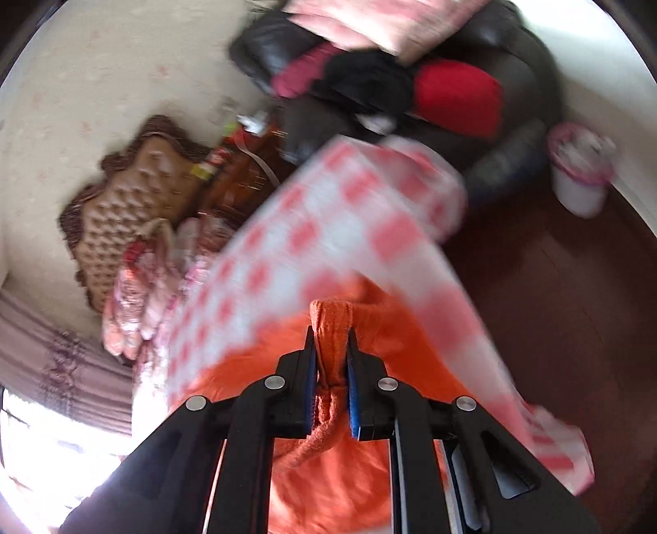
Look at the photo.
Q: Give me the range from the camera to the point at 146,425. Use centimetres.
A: 101.2 centimetres
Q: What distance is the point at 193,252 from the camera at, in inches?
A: 47.7 inches
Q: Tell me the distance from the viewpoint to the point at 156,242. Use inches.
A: 45.7 inches
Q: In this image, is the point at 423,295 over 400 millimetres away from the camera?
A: no
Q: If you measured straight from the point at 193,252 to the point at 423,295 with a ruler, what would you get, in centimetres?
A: 129.2 centimetres
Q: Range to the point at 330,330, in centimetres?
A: 11.0 centimetres
